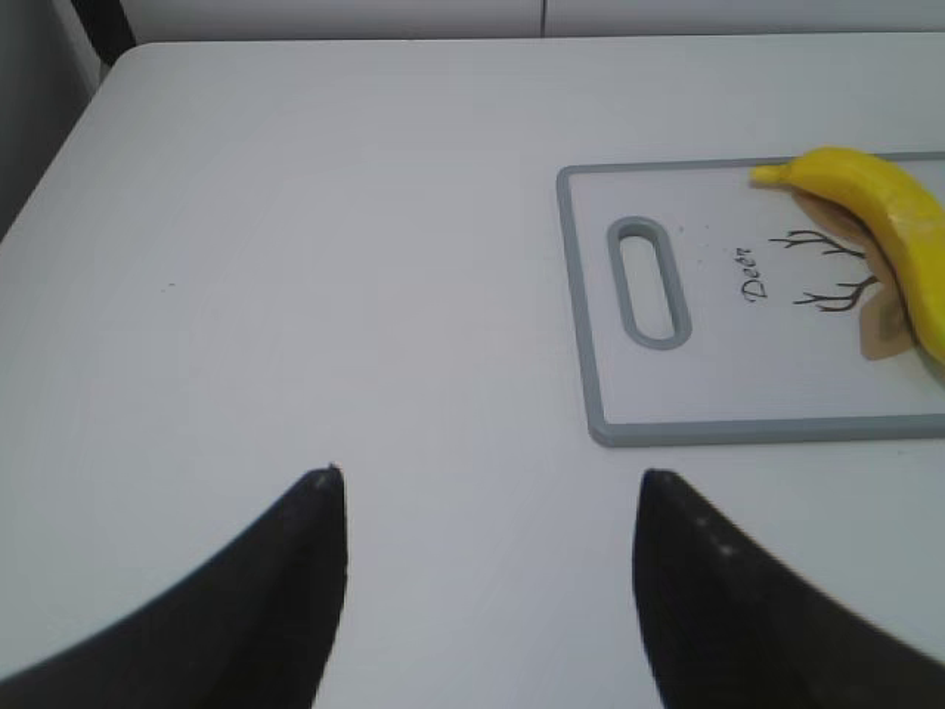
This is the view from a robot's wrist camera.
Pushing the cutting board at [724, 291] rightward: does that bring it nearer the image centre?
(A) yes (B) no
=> B
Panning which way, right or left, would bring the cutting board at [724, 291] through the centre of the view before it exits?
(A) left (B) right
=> B
